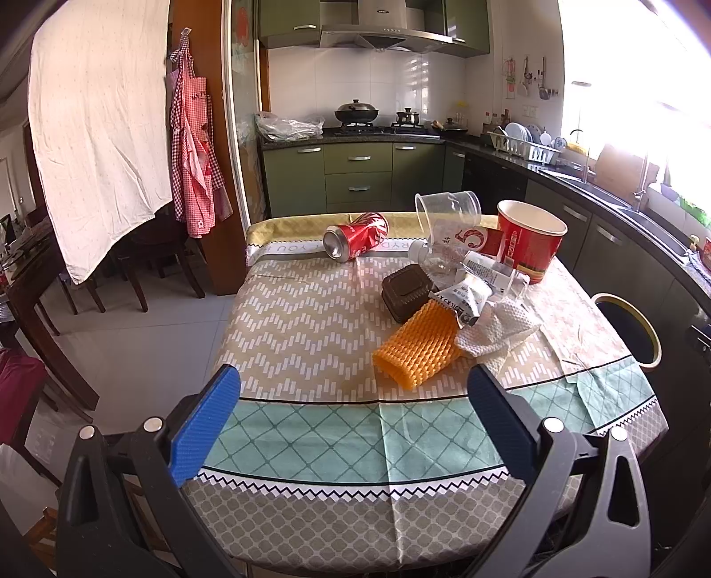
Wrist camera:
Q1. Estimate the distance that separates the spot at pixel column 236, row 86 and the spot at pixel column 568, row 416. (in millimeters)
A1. ~1610 millimeters.

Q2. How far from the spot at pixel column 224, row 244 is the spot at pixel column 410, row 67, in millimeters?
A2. ~1973 millimeters.

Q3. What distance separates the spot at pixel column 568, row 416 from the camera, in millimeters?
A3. ~200 millimeters.

